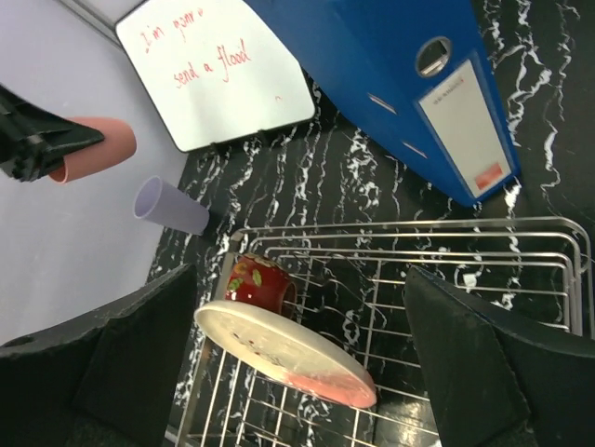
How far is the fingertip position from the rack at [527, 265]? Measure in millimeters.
Estimated at 336 millimeters.

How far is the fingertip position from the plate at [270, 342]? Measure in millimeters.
Estimated at 244 millimeters.

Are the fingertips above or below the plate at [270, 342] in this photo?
In the photo, the fingertips are above the plate at [270, 342].

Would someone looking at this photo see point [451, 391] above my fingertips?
No.

